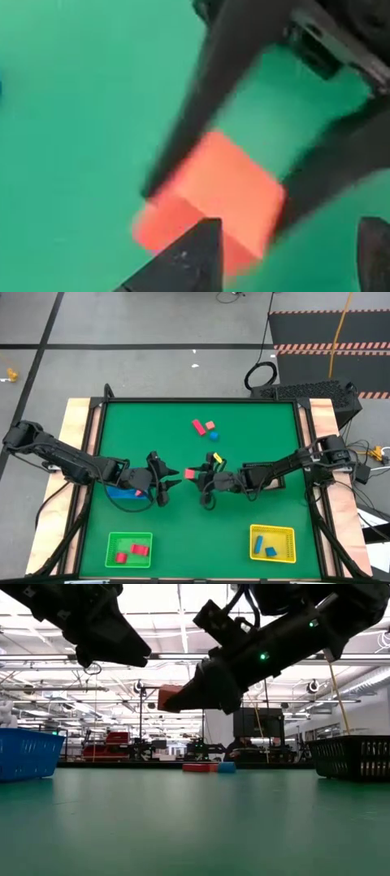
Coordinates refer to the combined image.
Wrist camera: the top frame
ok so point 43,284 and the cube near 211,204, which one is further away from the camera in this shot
point 43,284

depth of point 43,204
approx. 29.2 centimetres

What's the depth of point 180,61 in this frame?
approx. 36.6 centimetres

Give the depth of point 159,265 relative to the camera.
approx. 8.2 centimetres

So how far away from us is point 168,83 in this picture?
approx. 35.2 centimetres

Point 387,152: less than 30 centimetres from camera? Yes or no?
yes

